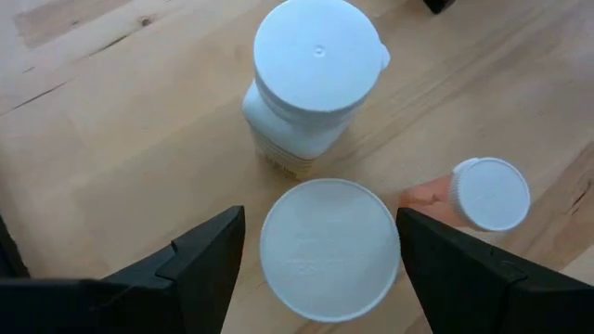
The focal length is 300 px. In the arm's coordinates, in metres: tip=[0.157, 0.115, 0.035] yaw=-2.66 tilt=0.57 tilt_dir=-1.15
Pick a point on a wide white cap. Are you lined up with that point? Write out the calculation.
Wide white cap: at (329, 245)
Where the gripper would land: (326, 221)
Offset right in the image ≈ -0.002 m
Offset up in the image ≈ -0.008 m
Image right, in the arm's axes = (cos(yaw), sin(yaw)) = (cos(-2.66), sin(-2.66)) = (-0.886, -0.463)
Image up, in the arm's axes = (-sin(yaw), cos(yaw)) = (0.463, -0.886)
Move = offset right × image right + offset up × image up = -0.002 × (-0.886, -0.463) + (-0.008) × (0.463, -0.886) = (-0.002, 0.008) m
Goal = tip + move = (0.157, 0.115) + (-0.002, 0.008) = (0.155, 0.123) m
Length of the move = √((-0.002)² + 0.008²) = 0.008 m
Lined up (within 0.02 m)? 0.008 < 0.02, so yes
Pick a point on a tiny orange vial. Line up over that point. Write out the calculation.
Tiny orange vial: at (489, 194)
Where the gripper would land: (326, 221)
Offset right in the image ≈ 0.055 m
Offset up in the image ≈ 0.008 m
Image right, in the arm's axes = (cos(yaw), sin(yaw)) = (cos(-2.66), sin(-2.66)) = (-0.886, -0.463)
Image up, in the arm's axes = (-sin(yaw), cos(yaw)) = (0.463, -0.886)
Move = offset right × image right + offset up × image up = 0.055 × (-0.886, -0.463) + 0.008 × (0.463, -0.886) = (-0.045, -0.033) m
Goal = tip + move = (0.157, 0.115) + (-0.045, -0.033) = (0.112, 0.082) m
Length of the move = √((-0.045)² + (-0.033)²) = 0.056 m
Lined up before moving (within 0.02 m)? 0.056 ≥ 0.02, so no
